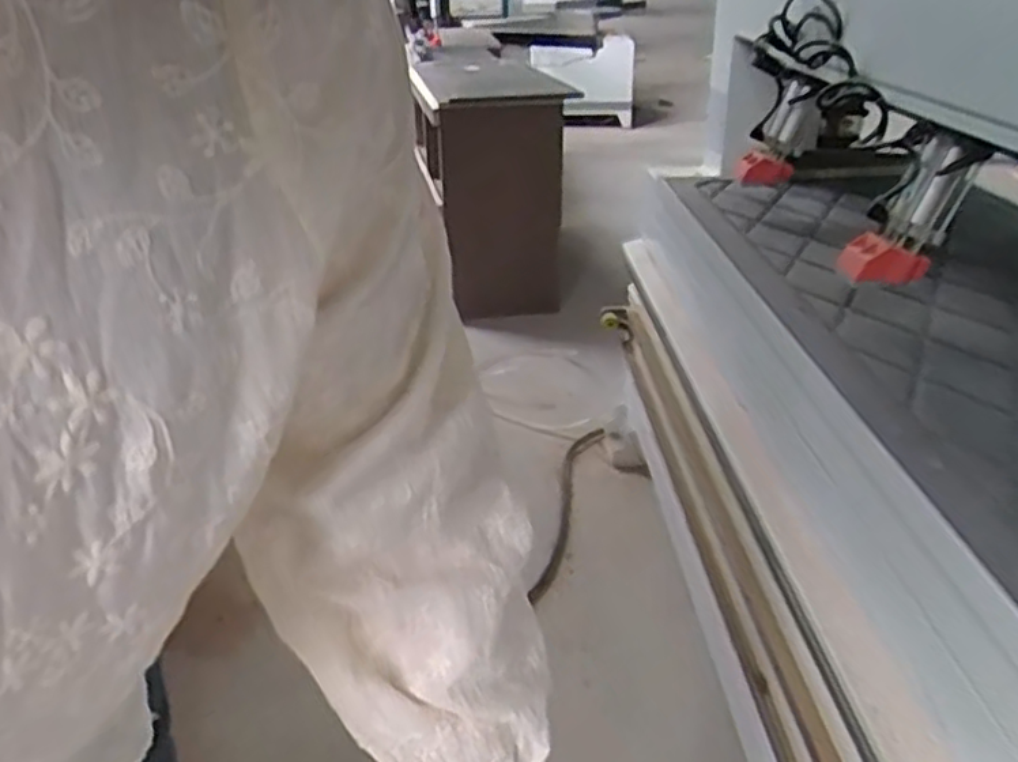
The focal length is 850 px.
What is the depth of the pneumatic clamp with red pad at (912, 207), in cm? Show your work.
Opposite edges: (960, 141), (850, 281)
True size ≈ 21.1 cm
Apparent size = √((960 - 850)² + (281 - 141)²) = 178 px
Distance = focal length · true size / apparent size = 850 · 21.1 / 178 = 100.8 cm
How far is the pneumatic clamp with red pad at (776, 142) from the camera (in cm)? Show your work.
Opposite edges: (809, 87), (742, 184)
True size ≈ 19.9 cm
Apparent size = √((809 - 742)² + (184 - 87)²) = 118 px
Distance = focal length · true size / apparent size = 850 · 19.9 / 118 = 143.3 cm
